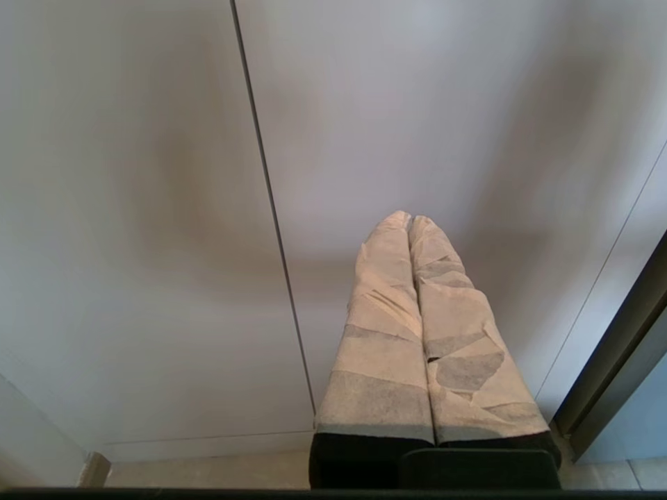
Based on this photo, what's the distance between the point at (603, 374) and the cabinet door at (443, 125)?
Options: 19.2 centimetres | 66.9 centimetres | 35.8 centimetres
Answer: 66.9 centimetres
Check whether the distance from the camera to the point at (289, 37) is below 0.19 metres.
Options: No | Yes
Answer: No
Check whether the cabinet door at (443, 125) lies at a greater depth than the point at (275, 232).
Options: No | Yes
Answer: No
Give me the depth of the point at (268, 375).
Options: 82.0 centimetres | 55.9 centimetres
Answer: 82.0 centimetres
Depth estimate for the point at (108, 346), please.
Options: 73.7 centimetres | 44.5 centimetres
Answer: 73.7 centimetres
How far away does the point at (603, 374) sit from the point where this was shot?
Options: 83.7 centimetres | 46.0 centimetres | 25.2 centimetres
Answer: 83.7 centimetres
